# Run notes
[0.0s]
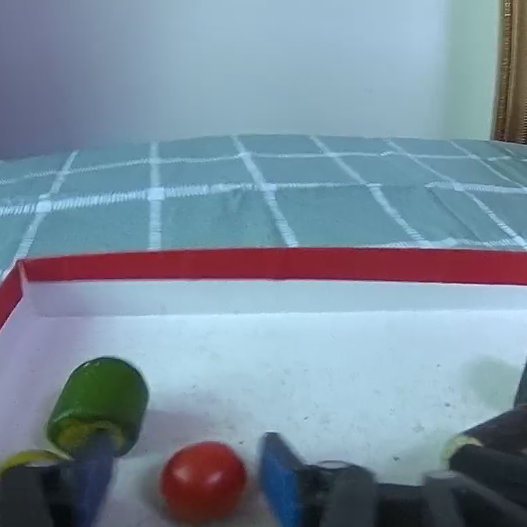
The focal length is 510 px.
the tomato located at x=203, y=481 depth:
150 mm
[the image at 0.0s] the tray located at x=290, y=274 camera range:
245 mm
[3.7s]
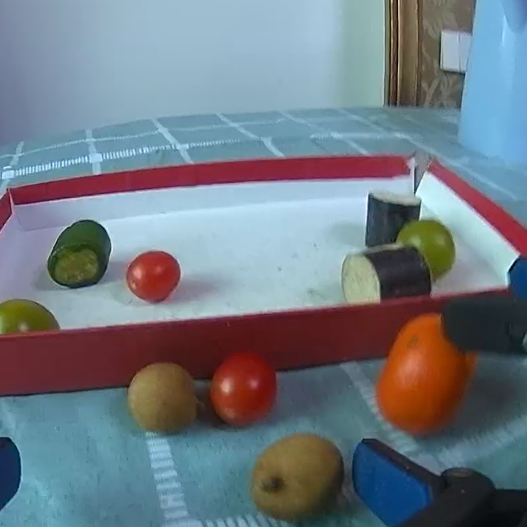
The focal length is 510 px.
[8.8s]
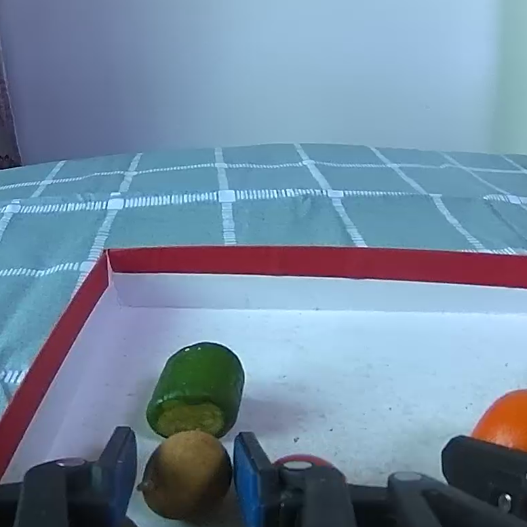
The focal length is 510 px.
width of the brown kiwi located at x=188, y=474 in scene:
24 mm
